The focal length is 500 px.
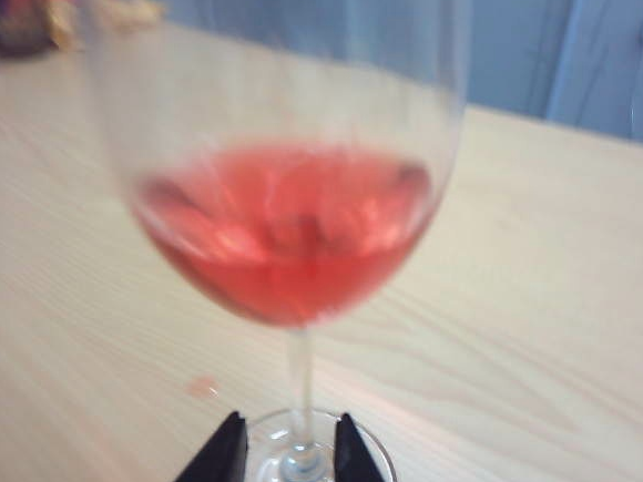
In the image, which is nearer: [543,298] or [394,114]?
[543,298]

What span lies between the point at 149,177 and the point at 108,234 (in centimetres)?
8.1

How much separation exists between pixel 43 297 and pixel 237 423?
242 millimetres

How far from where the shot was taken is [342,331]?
10.50 inches

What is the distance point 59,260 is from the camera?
0.320 m

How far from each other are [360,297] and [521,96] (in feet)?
5.130

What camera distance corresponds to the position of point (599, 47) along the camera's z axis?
1428 millimetres

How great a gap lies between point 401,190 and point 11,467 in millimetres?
289

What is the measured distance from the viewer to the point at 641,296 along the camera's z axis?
0.950ft

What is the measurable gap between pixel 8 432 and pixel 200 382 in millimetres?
80

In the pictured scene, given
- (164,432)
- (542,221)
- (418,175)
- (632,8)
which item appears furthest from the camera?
(632,8)

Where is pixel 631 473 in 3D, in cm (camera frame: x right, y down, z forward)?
(12.5, 9.4, 20.0)

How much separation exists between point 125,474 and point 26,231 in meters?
0.213

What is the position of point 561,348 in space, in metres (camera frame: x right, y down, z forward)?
(0.123, 0.055, 0.257)

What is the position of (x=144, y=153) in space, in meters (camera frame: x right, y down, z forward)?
(-0.155, -0.077, 0.450)

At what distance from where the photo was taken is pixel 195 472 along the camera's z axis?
0.262 ft

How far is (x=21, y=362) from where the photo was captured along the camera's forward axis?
0.826ft

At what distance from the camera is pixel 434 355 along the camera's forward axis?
0.253m

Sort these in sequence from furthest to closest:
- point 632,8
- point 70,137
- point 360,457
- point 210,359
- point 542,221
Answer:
1. point 632,8
2. point 70,137
3. point 542,221
4. point 210,359
5. point 360,457

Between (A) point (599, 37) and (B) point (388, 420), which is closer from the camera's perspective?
(B) point (388, 420)

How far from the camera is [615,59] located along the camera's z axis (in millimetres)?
1414

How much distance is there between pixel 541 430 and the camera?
0.217 meters

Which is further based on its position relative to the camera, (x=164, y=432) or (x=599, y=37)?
(x=599, y=37)
